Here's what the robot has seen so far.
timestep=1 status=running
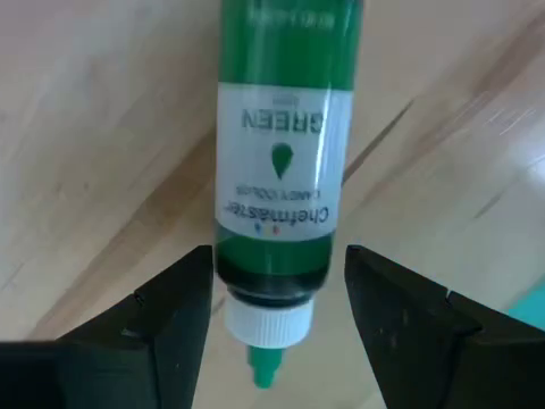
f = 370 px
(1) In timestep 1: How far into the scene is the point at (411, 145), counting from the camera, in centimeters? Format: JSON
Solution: {"result_cm": 13.0}
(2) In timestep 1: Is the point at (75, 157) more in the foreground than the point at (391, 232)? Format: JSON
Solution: {"result": true}
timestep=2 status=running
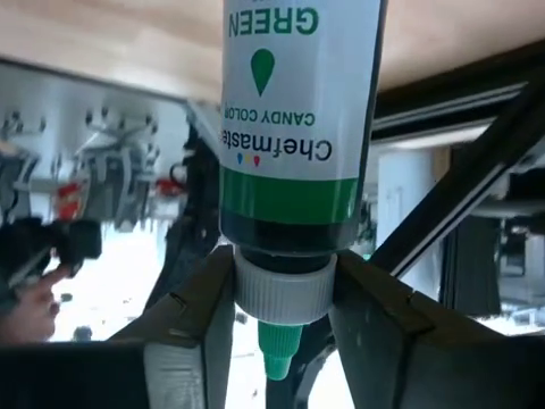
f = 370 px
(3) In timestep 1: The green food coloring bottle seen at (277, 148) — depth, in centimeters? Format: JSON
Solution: {"result_cm": 8.5}
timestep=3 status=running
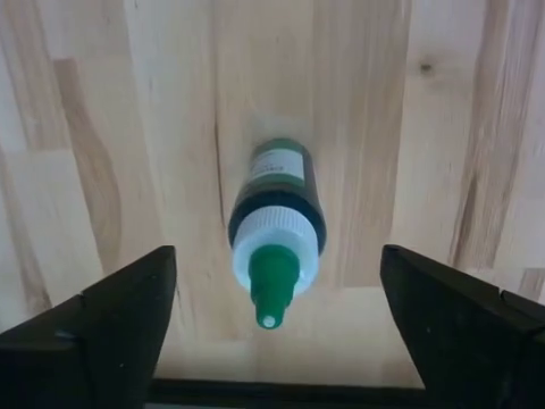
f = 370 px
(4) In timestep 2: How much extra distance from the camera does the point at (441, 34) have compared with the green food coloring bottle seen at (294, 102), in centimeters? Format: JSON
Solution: {"result_cm": 11.3}
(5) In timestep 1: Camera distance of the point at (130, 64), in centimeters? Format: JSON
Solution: {"result_cm": 10.0}
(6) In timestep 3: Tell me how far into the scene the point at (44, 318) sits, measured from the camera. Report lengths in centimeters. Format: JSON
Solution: {"result_cm": 6.2}
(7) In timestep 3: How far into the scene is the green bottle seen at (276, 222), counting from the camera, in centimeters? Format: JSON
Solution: {"result_cm": 11.0}
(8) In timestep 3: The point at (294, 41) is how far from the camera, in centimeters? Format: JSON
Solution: {"result_cm": 17.3}
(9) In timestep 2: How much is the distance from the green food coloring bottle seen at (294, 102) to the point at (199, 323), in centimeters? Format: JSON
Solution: {"result_cm": 4.6}
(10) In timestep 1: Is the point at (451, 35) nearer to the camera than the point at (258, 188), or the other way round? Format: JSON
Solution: {"result": "point at (258, 188)"}
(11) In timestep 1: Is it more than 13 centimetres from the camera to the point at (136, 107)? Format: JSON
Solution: {"result": false}
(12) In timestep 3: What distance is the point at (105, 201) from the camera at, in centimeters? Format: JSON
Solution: {"result_cm": 21.2}
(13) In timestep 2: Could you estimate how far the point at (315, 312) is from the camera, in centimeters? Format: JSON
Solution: {"result_cm": 9.4}
